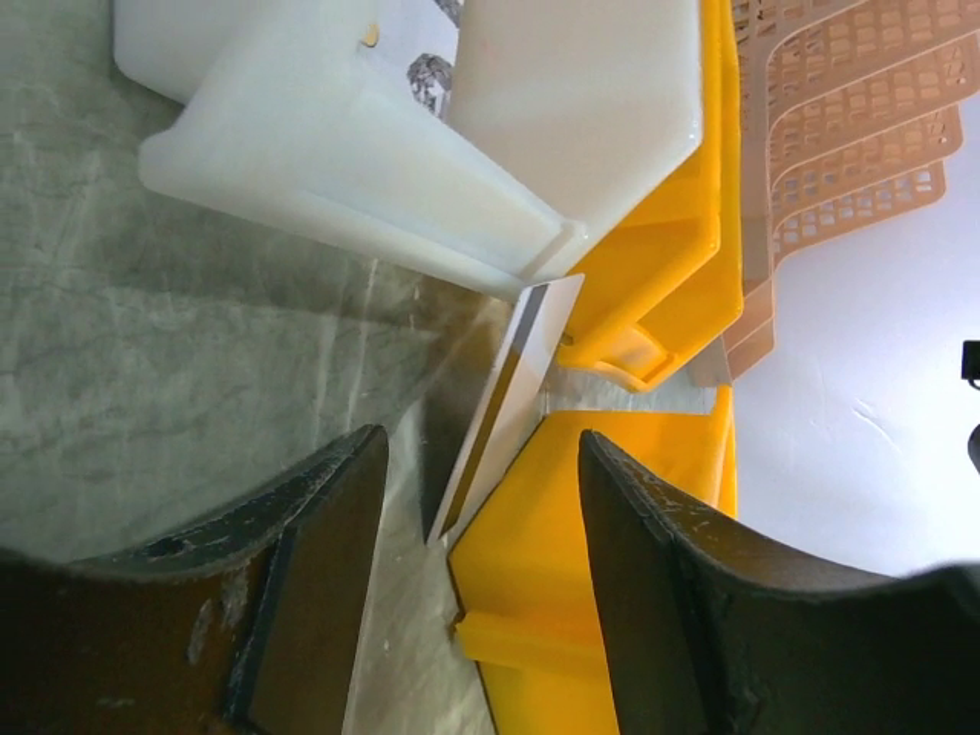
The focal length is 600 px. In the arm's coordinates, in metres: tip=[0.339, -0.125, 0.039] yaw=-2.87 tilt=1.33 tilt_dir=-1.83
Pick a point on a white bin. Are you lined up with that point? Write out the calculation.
White bin: pixel (297, 138)
Where the gripper would land if lowered straight down: (387, 446)
Offset right in the picture ~ -0.078 m
Offset up in the picture ~ 0.041 m
Picture right, in the arm's axes = (cos(yaw), sin(yaw)) = (cos(-2.87), sin(-2.87)) = (-0.963, -0.268)
Picture up, in the arm's axes = (-sin(yaw), cos(yaw)) = (0.268, -0.963)
Move = offset right * picture right + offset up * picture up = -0.078 * (-0.963, -0.268) + 0.041 * (0.268, -0.963) = (0.086, -0.019) m
Goal = tip + move = (0.339, -0.125) + (0.086, -0.019) = (0.425, -0.144) m
Distance to move = sqrt(0.086**2 + (-0.019)**2) = 0.088 m
Lined up (within 0.02 m)? 0.088 >= 0.02, so no
